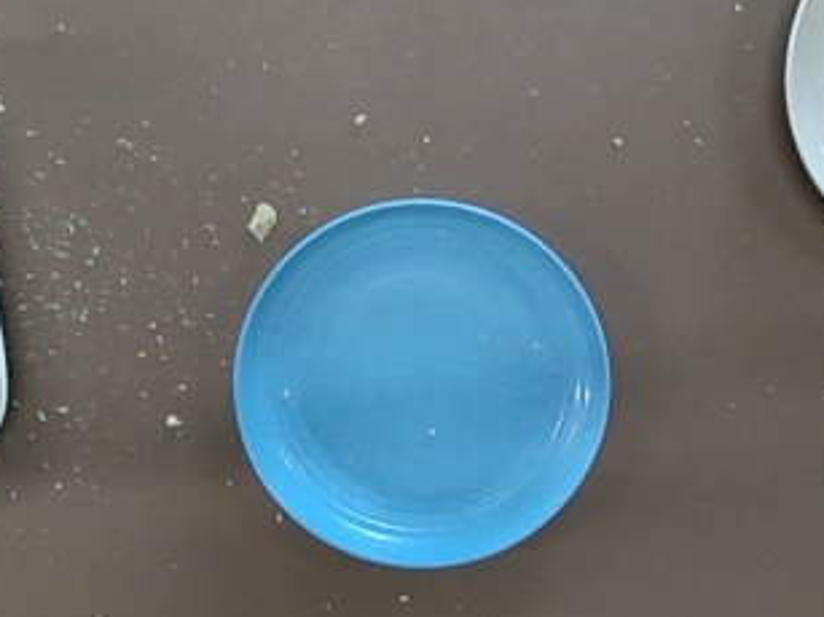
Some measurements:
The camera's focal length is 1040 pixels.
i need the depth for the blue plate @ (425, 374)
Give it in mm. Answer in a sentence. The camera sees the blue plate @ (425, 374) at a depth of 567 mm.
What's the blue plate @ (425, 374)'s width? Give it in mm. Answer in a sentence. In reality, the blue plate @ (425, 374) is 198 mm wide.
